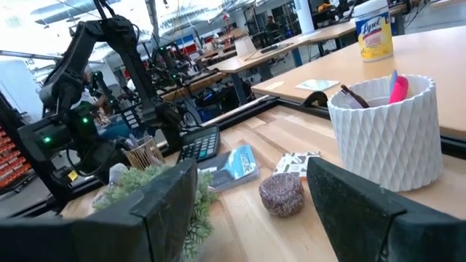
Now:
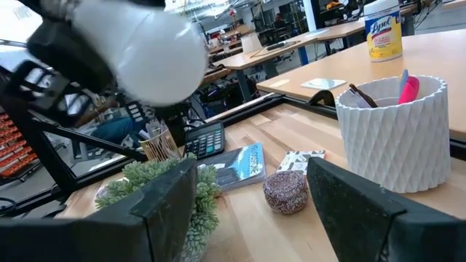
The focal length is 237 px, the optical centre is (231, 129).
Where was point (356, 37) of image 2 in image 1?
[348, 37]
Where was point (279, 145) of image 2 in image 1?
[275, 147]
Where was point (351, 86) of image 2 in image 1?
[342, 87]
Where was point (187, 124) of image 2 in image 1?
[183, 129]
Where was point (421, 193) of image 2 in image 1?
[415, 190]
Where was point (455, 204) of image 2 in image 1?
[448, 201]
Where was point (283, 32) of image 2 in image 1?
[277, 34]
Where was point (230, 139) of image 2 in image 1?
[226, 142]
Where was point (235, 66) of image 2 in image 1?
[230, 70]
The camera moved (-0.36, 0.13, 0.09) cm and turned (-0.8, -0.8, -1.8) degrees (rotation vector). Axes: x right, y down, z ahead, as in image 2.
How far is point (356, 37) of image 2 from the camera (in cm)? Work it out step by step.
Same point in image 1: (348, 37)
Lens distortion: small
Corrected for the turn = (348, 37) rotated by (0.8, 0.8, 1.8) degrees = (356, 36)
Parallax in y = 36 − 37 = -1 px, too small to triangulate
Depth by eye ≈ 216.7 cm
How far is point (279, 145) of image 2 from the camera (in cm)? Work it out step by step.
Same point in image 1: (275, 147)
Lens distortion: small
Corrected for the turn = (275, 147) rotated by (0.8, 0.8, 1.8) degrees = (278, 145)
Parallax in x = 278 − 279 = -1 px, too small to triangulate
Depth by eye ≈ 51.2 cm
